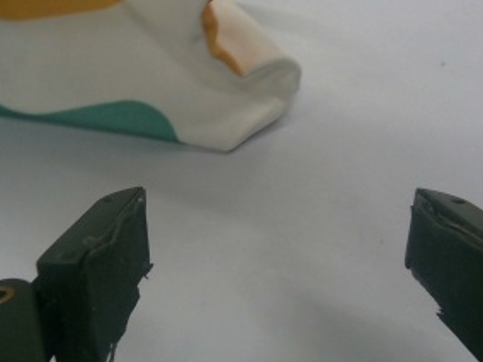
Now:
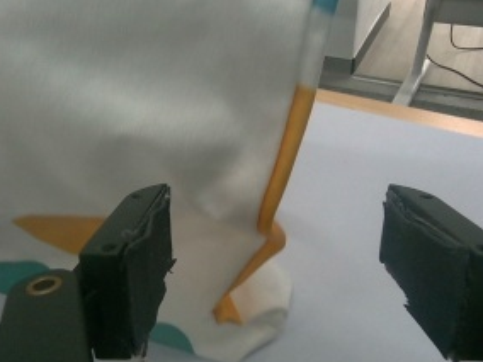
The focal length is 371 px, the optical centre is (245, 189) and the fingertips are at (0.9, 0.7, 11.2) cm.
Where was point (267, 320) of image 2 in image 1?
[273, 89]
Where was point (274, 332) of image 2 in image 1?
[283, 106]
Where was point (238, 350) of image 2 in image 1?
[235, 132]
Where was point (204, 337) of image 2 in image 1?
[189, 118]
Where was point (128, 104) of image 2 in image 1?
out of view
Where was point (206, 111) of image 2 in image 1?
out of view
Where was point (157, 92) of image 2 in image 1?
out of view
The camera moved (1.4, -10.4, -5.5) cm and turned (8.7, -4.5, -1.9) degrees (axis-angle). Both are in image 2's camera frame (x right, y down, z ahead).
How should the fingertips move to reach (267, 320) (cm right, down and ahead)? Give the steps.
In image 1: (273, 89)
Lens distortion: small
With the camera's turn undone = (273, 89) rotated by (-8.7, 4.5, 1.9) degrees = (304, 148)
Disparity in y = 148 − 320 = -172 px
Pixels from centre = 148 − 189 = -41 px
Depth = (focal length × move down − pixels from centre × move ahead) / disparity = (371 × (-10.4) − (-41) × (-5.5)) / (-172) = (-3858.4 − 225.5) / (-172) = -4083.9 / (-172) = 23.7 cm
Right of the camera = (x − centre x) × depth / focal length = (267 − 245) × 23.7 / 371 = 1.4 cm
Down from the camera = (y − centre y) × depth / focal length = (320 − 189) × 23.7 / 371 = 8.4 cm
Offset = (right, down, depth) − fingertips = (1.4, 8.4, 23.7) − (0.9, 0.7, 11.2) = (0.5, 7.7, 12.5) cm
Would the fingertips close on that exact spot? no
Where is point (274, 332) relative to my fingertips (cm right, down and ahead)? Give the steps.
In image 1: (283, 106)
Lens distortion: small
With the camera's turn undone = (283, 106) rotated by (-8.7, 4.5, 1.9) degrees = (313, 165)
Disparity in y = 165 − 332 = -167 px
Pixels from centre = 165 − 189 = -24 px
Depth = (focal length × move down − pixels from centre × move ahead) / disparity = (371 × (-10.4) − (-24) × (-5.5)) / (-167) = (-3858.4 − 132) / (-167) = -3990.4 / (-167) = 23.9 cm
Right of the camera = (x − centre x) × depth / focal length = (274 − 245) × 23.9 / 371 = 1.9 cm
Down from the camera = (y − centre y) × depth / focal length = (332 − 189) × 23.9 / 371 = 9.2 cm
Offset = (right, down, depth) − fingertips = (1.9, 9.2, 23.9) − (0.9, 0.7, 11.2) = (1.0, 8.5, 12.7) cm
Would the fingertips close on that exact spot? no
